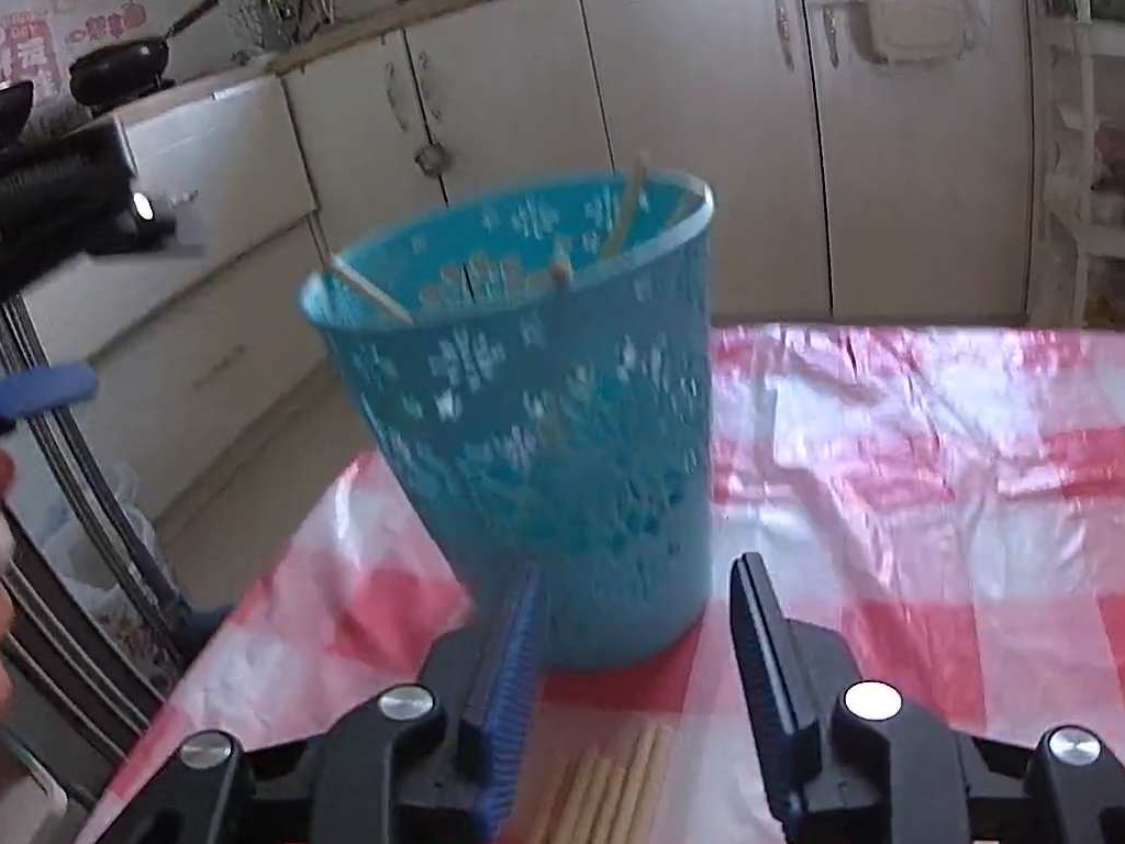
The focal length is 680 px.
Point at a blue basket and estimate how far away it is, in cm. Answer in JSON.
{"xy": [539, 411], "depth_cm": 17.2}
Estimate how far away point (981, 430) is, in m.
0.322
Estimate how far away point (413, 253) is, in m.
0.241
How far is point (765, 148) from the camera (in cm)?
107.0
